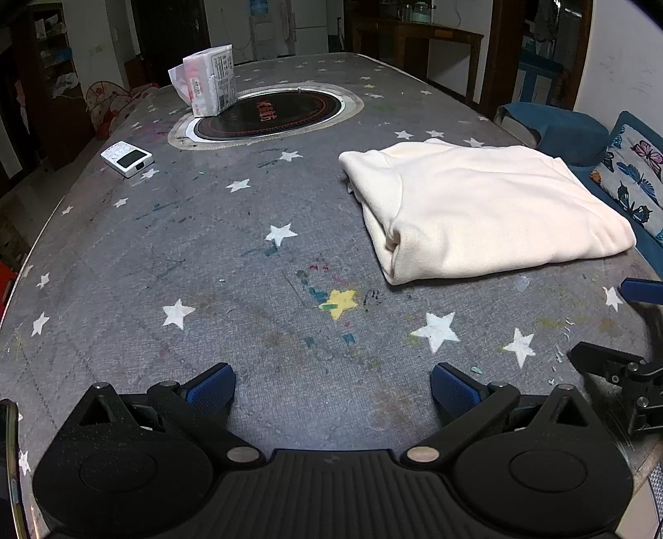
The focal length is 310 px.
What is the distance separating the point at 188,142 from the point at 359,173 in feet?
0.952

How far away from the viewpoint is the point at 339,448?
132 millimetres

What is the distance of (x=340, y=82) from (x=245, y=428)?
615mm

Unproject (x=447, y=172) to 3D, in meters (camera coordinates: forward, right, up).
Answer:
(0.241, 0.099, 0.103)

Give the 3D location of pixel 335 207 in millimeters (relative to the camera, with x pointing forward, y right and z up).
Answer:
(242, 2, 68)

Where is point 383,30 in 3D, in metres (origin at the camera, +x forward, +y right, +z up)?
(1.593, 0.361, 1.876)

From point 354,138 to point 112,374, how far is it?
333 mm

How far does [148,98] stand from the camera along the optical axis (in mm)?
645

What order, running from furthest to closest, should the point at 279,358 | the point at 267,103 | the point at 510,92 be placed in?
the point at 510,92, the point at 267,103, the point at 279,358

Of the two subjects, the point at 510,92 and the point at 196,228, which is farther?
the point at 510,92

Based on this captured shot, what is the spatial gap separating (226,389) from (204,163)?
0.280 metres

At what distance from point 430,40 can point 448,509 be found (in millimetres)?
3277

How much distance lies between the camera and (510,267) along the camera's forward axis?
18.6cm

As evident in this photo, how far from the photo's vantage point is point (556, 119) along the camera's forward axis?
2.754ft

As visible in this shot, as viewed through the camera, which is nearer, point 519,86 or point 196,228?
point 196,228

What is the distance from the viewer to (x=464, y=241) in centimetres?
18.2

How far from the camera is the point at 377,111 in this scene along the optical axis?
392 millimetres

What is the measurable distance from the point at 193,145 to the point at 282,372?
348 millimetres

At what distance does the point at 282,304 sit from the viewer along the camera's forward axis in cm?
18.5

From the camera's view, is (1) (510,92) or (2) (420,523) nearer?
(2) (420,523)

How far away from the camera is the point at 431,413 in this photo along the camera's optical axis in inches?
5.55

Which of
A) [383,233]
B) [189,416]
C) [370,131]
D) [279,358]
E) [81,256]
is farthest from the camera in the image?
[370,131]

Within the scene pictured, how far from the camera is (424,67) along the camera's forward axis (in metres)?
2.358
